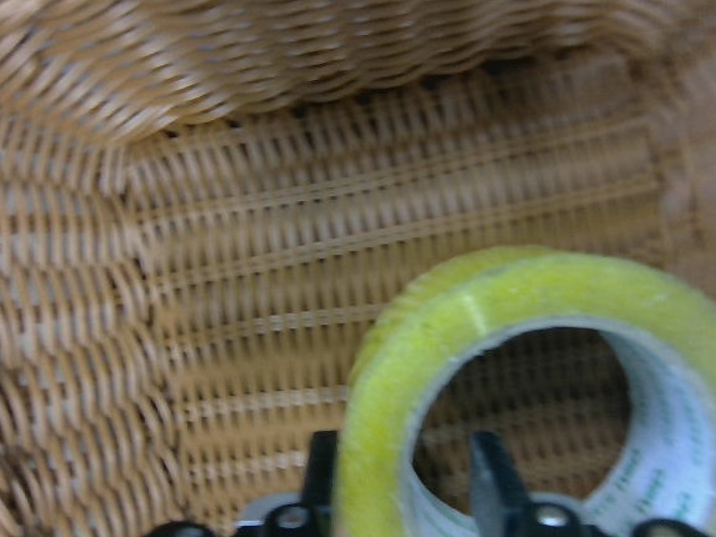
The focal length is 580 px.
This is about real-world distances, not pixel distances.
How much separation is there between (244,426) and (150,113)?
0.121m

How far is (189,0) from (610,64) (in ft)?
0.482

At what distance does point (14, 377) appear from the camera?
19.4 centimetres

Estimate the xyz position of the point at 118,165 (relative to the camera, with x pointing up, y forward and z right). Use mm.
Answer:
(39, 216, -90)

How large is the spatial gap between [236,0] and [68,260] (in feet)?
0.368

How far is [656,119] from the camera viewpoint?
0.683 ft

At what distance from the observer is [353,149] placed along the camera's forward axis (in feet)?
0.682

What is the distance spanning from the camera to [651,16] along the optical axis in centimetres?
19.5

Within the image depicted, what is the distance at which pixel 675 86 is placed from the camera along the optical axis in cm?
20.4

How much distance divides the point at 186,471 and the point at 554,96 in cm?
19.8

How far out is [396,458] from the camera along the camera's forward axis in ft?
0.469

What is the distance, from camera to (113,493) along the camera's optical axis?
218 millimetres

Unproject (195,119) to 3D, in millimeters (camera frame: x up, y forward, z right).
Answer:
(54, 210, -59)

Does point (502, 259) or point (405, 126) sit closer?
point (502, 259)

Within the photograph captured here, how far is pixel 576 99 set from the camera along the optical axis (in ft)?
0.681

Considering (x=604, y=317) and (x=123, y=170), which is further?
(x=123, y=170)

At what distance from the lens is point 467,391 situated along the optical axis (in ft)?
0.715

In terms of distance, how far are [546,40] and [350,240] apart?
0.099 meters

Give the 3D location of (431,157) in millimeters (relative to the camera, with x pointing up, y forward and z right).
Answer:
(40, 207, 27)

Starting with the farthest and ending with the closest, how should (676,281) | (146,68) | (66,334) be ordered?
(66,334), (146,68), (676,281)

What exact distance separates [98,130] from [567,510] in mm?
193

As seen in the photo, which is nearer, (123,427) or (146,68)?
(146,68)

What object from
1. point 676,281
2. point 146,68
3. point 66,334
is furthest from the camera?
point 66,334
